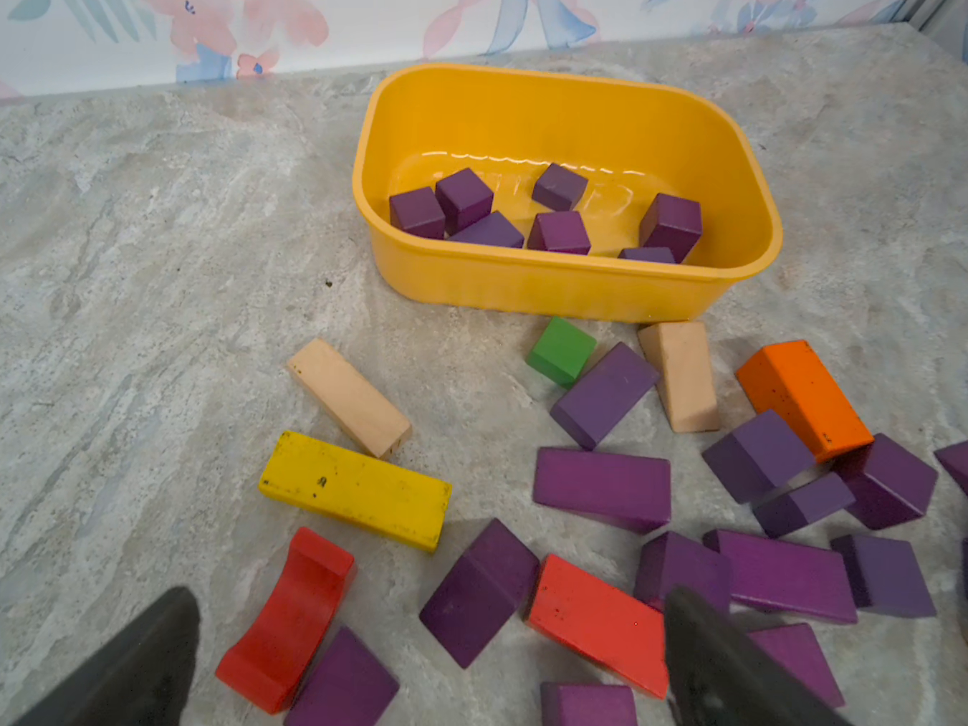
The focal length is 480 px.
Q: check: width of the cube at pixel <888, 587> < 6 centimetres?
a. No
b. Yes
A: b.
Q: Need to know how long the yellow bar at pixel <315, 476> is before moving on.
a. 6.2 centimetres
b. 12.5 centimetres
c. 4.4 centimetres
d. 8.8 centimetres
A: d.
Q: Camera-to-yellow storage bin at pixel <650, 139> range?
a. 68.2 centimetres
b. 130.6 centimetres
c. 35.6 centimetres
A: c.
